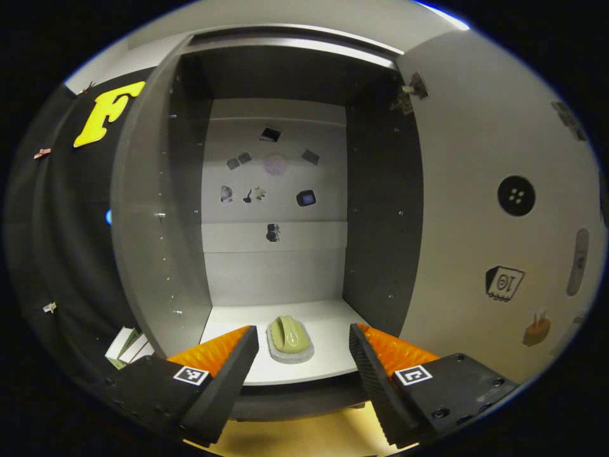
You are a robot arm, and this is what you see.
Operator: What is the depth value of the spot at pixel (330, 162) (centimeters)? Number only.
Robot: 50.0
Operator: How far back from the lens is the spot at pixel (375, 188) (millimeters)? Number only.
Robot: 386
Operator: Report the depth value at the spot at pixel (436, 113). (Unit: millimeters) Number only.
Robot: 185
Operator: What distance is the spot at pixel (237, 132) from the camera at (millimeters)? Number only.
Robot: 437
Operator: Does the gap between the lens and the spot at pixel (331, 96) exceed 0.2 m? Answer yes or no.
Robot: yes
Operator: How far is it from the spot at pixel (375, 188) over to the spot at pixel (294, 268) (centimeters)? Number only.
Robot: 29.2
